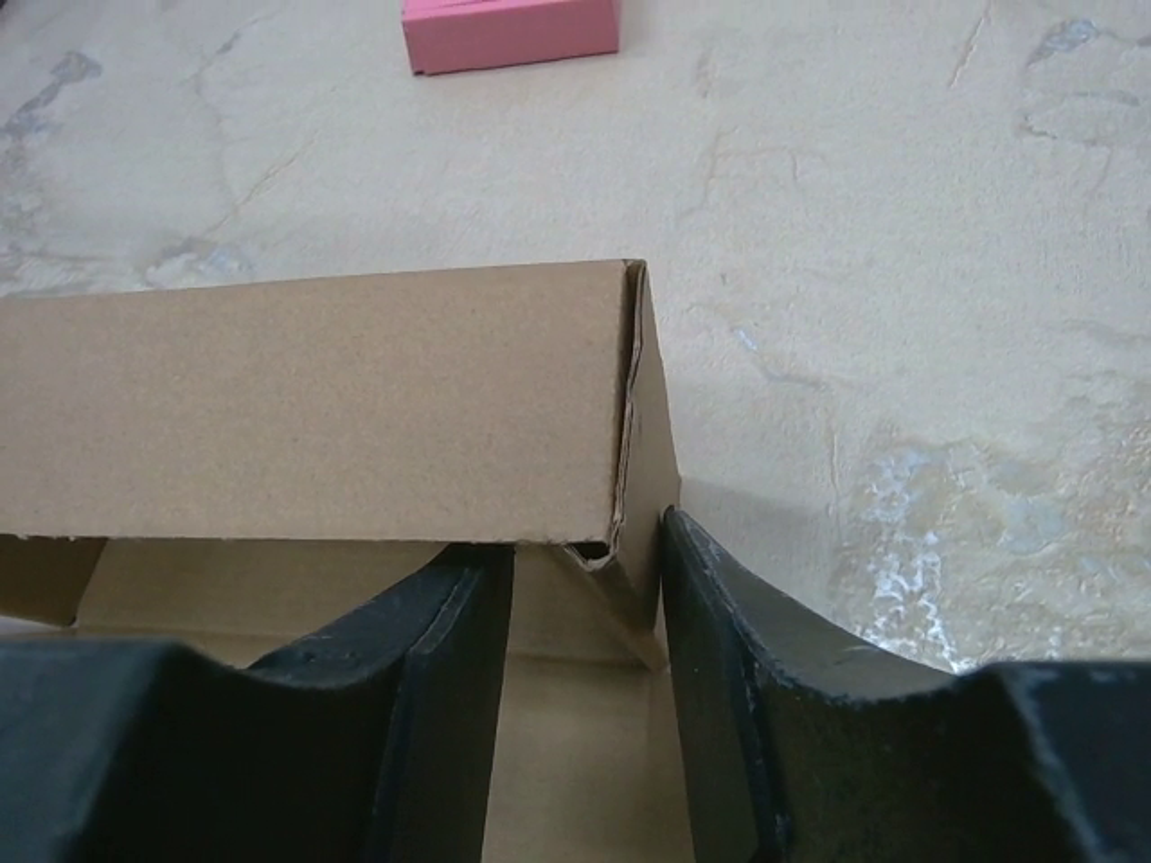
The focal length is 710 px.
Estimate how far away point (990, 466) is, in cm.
18.1
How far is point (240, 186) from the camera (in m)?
0.278
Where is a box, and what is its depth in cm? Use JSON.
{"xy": [454, 35], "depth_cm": 26.8}
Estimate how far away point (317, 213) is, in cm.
26.4
